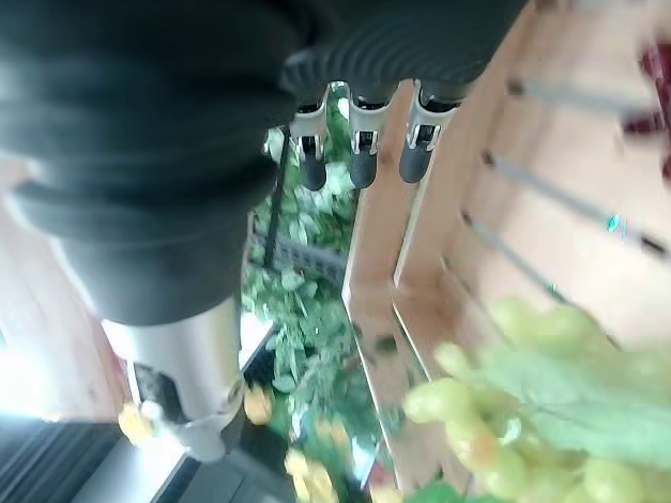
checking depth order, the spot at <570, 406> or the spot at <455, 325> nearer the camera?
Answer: spot at <570, 406>
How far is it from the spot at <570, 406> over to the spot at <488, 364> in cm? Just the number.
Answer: 3.4
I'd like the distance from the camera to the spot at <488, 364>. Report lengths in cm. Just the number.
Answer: 14.9
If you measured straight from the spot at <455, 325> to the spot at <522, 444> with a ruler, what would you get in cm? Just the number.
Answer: 19.8
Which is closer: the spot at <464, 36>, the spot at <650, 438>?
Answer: spot at <464, 36>
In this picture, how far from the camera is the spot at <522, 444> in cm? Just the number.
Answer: 11.8
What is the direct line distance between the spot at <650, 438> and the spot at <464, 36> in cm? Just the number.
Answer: 12.0
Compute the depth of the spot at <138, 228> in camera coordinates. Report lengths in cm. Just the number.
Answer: 5.3
